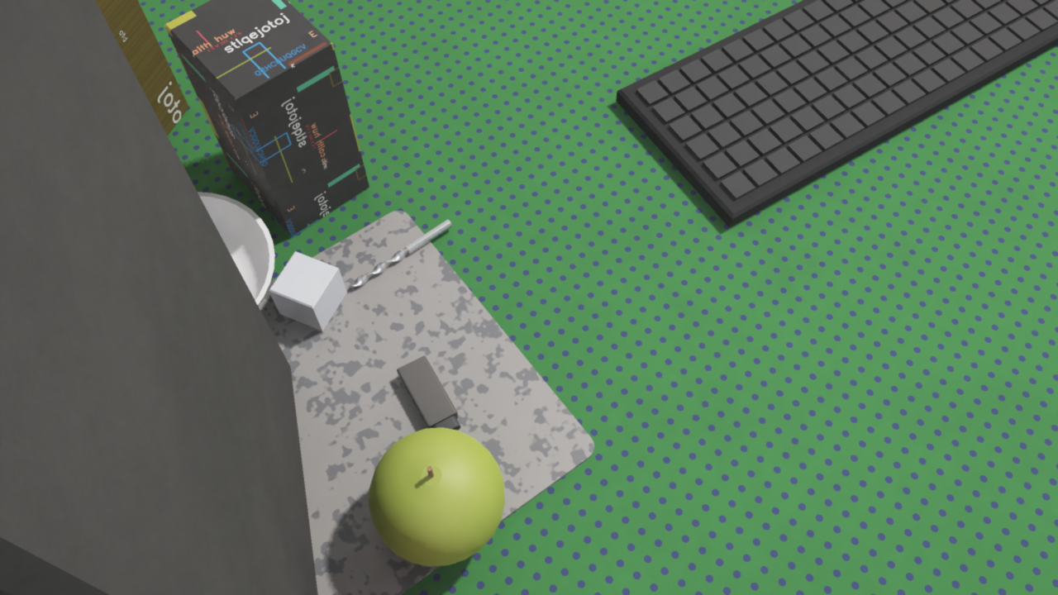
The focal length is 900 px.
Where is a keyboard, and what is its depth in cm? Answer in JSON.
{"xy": [824, 88], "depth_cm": 63.5}
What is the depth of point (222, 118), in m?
0.532
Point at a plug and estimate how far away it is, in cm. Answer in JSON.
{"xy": [428, 394], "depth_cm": 52.0}
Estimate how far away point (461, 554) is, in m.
0.446
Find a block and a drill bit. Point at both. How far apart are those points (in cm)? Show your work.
Block: at (308, 291), depth ≈ 53.2 cm
Drill bit: at (404, 252), depth ≈ 57.6 cm
Difference in the image plane ≈ 5.6 cm
Depth difference = 57.6 - 53.2 = 4.4 cm
Total distance = √(difference in the image plane² + depth difference²) = √(5.6² + 4.4²) = 7.1 cm
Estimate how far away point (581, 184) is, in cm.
61.1
